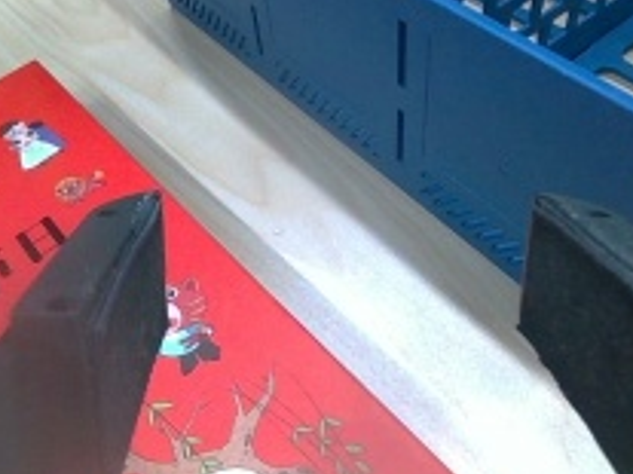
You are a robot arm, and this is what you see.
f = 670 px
farther from lens, the spot at pixel (325,160) or the spot at pixel (597,102): the spot at pixel (325,160)
foreground pick, the spot at pixel (447,282) vs the spot at pixel (548,264): the spot at pixel (548,264)
camera proximity the spot at pixel (334,285) vs the spot at pixel (628,29): the spot at pixel (334,285)
the spot at pixel (597,102) ↔ the spot at pixel (325,160) distance: 12.3 cm
the spot at pixel (102,252) distance to camera: 8.1 cm
spatial distance the spot at pixel (548,264) to the spot at pixel (447,282): 13.0 cm
real distance the spot at pixel (102,252) to the spot at pixel (628,29): 27.5 cm
